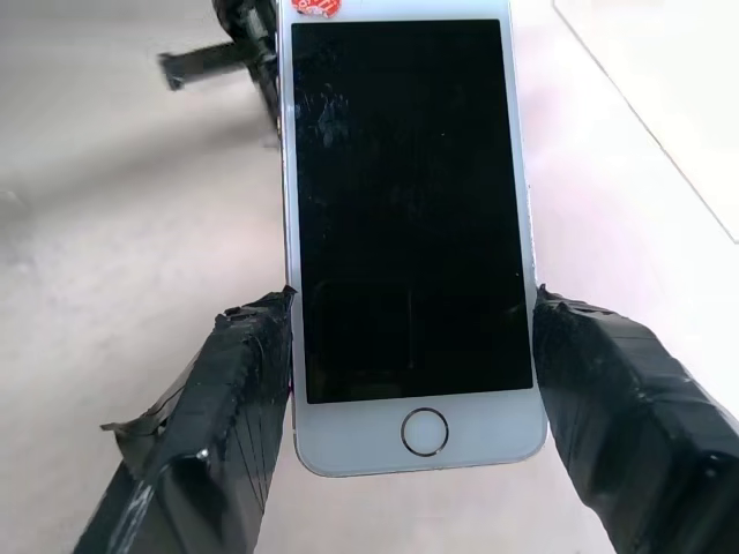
> What's the range from the camera to the white smartphone at (404, 219)? Answer in meters.
0.098 meters
> What's the range from the camera to the spot at (204, 368)? Answer in meters.
0.065 meters
> What's the range from the camera to the spot at (365, 447)? Answer in meters.
0.093 meters
> What's the range from the camera to the spot at (358, 268)? Answer in meters.
0.096 meters
